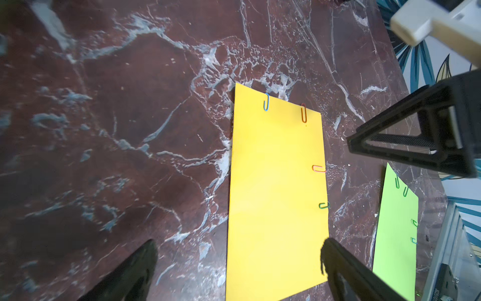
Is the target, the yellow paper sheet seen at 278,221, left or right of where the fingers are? right
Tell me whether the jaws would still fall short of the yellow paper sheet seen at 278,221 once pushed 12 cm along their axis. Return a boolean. False
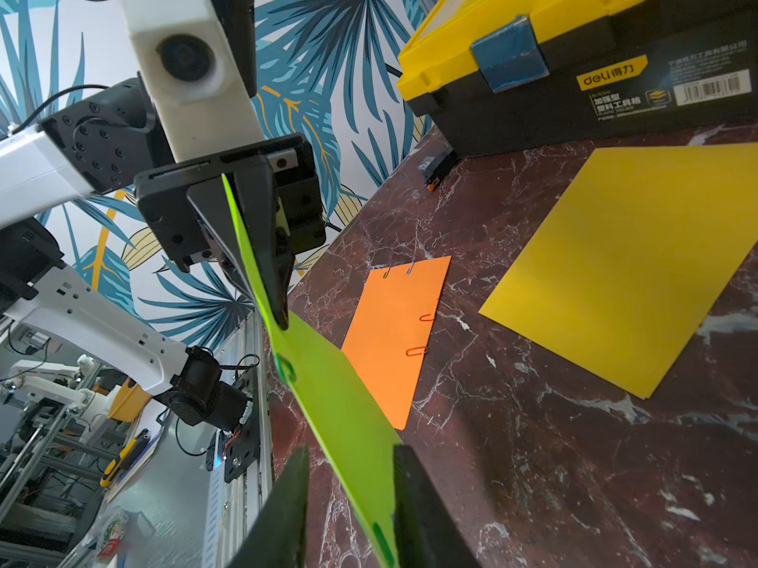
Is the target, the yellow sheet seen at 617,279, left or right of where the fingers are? right
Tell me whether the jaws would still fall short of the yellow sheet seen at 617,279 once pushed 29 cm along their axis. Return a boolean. False
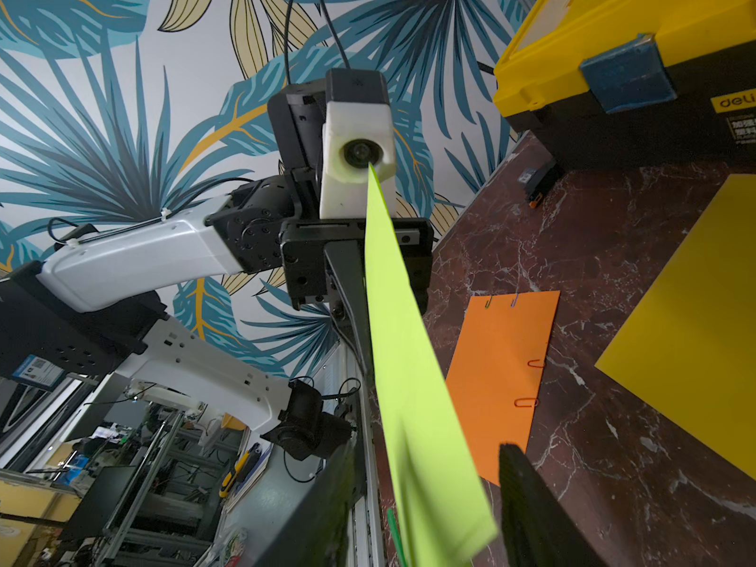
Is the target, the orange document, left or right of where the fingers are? right
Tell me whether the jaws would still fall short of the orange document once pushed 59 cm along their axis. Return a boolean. False
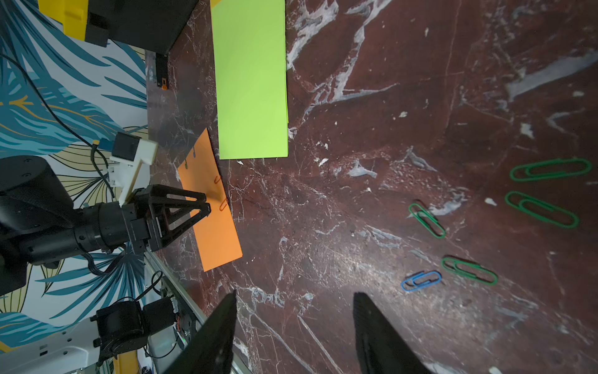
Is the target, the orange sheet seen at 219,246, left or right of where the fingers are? left
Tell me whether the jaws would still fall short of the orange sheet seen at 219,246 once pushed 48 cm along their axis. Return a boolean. False
